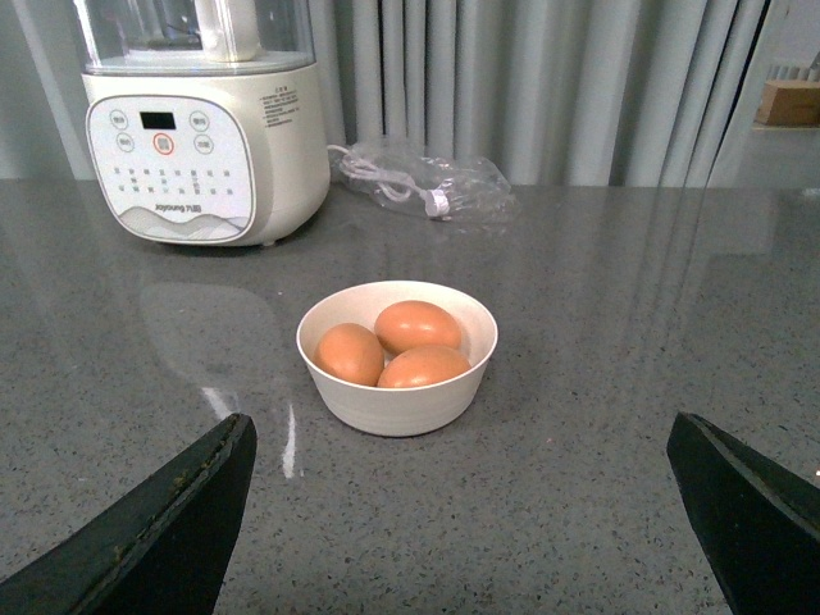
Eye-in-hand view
the white bowl seen at 397,397 depth (from camera) - 0.261 meters
required lateral move for the white bowl seen at 397,397 - Left
